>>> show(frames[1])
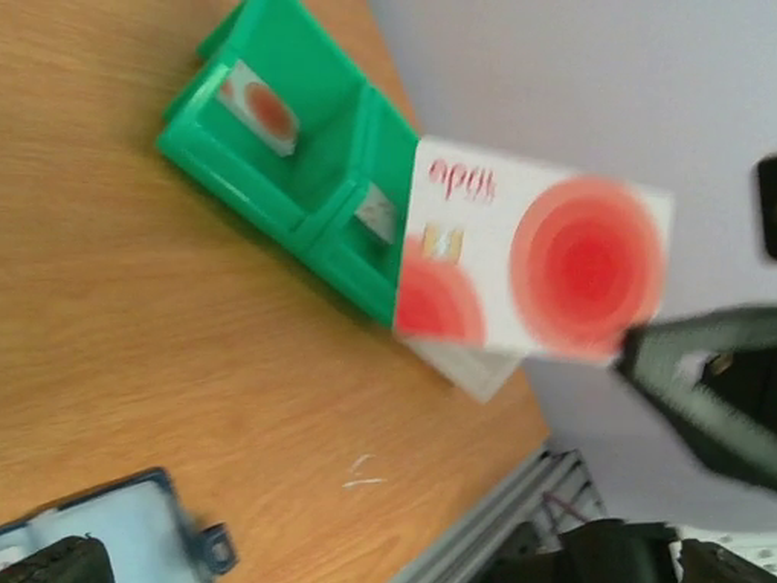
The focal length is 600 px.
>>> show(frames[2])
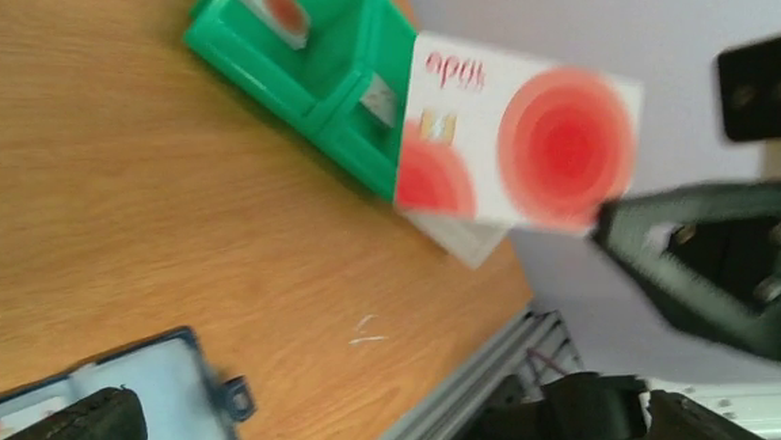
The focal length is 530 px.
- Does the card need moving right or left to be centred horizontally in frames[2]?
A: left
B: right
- A: left
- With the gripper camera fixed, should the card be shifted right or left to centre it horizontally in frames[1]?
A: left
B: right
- A: left
